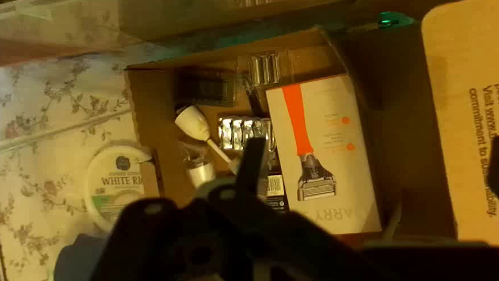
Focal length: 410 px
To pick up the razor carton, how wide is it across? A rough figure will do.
0.11 meters.

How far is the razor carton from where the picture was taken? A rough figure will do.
0.49 meters.

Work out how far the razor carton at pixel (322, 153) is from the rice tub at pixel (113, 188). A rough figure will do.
0.33 meters.

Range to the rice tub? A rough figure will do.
0.60 meters.

